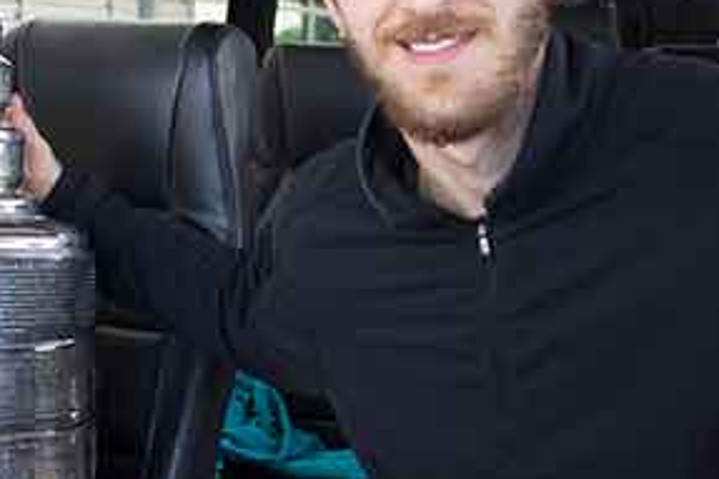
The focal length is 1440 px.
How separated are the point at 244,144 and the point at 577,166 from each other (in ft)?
2.05

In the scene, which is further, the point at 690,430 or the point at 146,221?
the point at 146,221

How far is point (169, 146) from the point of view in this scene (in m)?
2.11

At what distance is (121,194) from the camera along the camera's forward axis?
2117 mm

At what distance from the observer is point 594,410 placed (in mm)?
1686

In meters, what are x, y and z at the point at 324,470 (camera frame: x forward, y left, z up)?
(2.86, 0.07, -0.45)

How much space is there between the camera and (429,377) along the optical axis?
69.7 inches

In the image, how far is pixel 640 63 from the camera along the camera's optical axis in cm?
177

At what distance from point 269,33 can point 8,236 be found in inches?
131

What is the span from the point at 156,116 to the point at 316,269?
0.41 m

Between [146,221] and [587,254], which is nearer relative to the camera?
[587,254]

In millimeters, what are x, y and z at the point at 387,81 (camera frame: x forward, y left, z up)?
(1686, -32, 185)

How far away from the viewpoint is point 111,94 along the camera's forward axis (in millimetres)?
2136

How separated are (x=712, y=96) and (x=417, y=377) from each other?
48cm

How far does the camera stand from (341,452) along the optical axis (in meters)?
2.93

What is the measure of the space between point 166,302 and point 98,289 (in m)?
0.11

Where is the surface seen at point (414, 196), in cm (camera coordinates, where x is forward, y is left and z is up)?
(178, -7, 5)

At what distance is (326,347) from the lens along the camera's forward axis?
6.21 feet

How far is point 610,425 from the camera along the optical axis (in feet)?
5.51

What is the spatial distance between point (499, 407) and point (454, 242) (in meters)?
0.20
